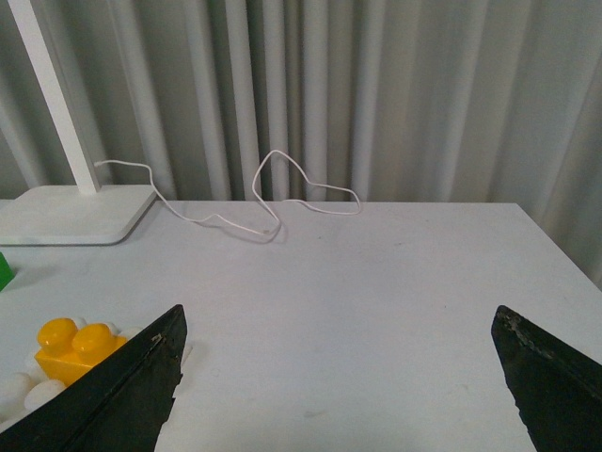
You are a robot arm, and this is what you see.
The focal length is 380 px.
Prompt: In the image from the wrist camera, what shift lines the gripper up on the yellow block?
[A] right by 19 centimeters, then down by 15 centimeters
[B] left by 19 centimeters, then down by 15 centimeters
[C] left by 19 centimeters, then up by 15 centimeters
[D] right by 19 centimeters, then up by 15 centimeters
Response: [B] left by 19 centimeters, then down by 15 centimeters

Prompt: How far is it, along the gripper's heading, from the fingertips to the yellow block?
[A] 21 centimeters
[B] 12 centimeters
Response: [B] 12 centimeters

